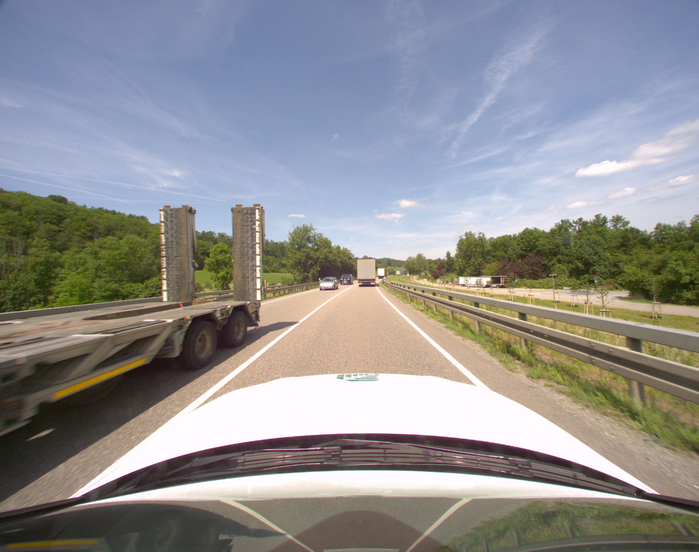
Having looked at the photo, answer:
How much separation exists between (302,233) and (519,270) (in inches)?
2557

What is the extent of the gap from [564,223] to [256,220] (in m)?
93.7

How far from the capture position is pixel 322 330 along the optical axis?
7.49 meters

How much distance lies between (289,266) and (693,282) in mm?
63322

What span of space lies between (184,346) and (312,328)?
12.9ft

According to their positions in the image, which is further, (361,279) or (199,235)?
(361,279)

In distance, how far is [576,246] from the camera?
70921 millimetres

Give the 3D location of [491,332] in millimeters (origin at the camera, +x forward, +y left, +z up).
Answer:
(6968, -3661, -1516)

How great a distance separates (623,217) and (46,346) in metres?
108

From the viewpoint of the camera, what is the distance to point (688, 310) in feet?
103

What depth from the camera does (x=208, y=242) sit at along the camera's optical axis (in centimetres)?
785

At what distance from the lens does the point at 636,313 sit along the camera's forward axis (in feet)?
105

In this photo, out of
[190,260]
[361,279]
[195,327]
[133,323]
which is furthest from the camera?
[361,279]

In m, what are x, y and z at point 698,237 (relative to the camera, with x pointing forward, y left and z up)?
(40.98, -53.92, 5.79)

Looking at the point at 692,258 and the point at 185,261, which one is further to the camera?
the point at 692,258

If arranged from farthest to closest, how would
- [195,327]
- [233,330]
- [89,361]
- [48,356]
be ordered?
[233,330] → [195,327] → [89,361] → [48,356]

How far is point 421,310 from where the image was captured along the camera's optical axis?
1133 cm

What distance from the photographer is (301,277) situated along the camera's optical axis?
176 ft

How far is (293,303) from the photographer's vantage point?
15.2 meters

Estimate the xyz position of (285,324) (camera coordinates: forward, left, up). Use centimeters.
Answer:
(846, 224, -160)

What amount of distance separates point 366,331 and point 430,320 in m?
2.90

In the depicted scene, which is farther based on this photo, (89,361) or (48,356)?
(89,361)

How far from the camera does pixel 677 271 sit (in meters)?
35.3
